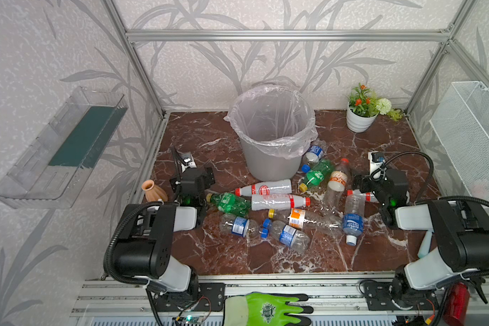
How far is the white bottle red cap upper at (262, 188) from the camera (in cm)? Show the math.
Edge pixels: (234, 189), (291, 186)
Real span: about 20.6 cm
Span in pixels = sqrt((291 - 234)^2 + (189 - 186)^2) = 57 px
Focal length: about 260 px
Depth = focal length * real span / span in pixels = 260 * 20.6 / 57 = 94.0 cm
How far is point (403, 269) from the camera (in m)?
0.671
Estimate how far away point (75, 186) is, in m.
0.613
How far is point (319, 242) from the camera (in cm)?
85.5
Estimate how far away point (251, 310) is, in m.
0.720
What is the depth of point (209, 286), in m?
0.766
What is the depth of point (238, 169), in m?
1.030
